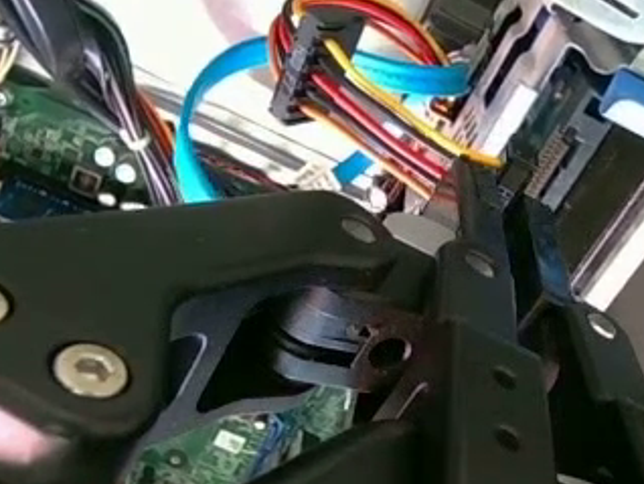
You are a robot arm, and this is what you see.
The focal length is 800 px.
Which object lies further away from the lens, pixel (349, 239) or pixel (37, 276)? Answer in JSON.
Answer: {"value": "pixel (349, 239)"}
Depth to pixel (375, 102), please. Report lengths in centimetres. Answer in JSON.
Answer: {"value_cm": 16.6}
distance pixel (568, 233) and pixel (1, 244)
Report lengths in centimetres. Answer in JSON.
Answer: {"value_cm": 12.5}
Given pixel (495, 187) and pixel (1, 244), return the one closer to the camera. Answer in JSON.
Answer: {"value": "pixel (1, 244)"}
